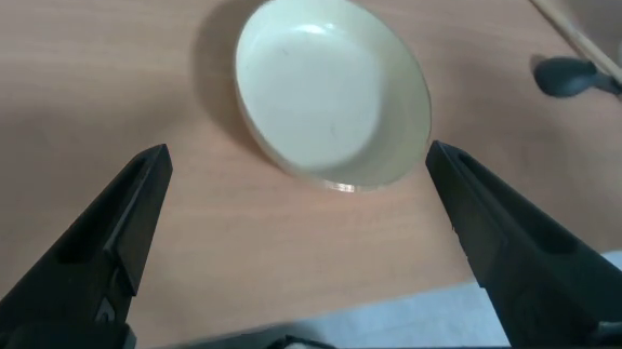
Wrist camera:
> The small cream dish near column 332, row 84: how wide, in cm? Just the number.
13.8
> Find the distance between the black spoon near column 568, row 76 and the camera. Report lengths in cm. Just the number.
33.2
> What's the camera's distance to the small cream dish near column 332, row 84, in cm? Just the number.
25.2
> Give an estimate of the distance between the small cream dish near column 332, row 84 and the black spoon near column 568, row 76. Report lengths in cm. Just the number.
25.3
